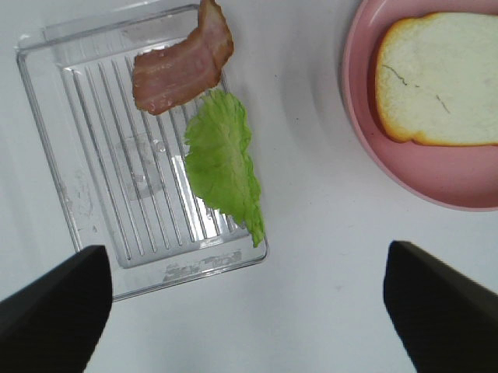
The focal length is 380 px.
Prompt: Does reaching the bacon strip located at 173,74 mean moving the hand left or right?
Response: left

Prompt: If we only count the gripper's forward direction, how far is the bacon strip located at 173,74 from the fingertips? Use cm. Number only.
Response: 21.1

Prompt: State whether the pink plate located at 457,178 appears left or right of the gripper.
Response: right

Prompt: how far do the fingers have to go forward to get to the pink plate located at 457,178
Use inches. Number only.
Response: 7.5

